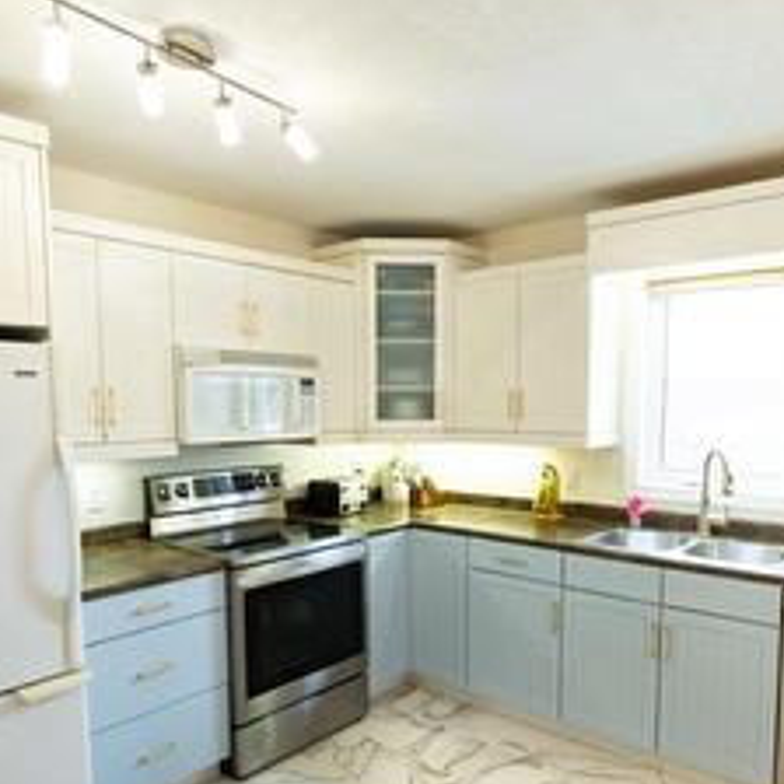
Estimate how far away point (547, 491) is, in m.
3.625
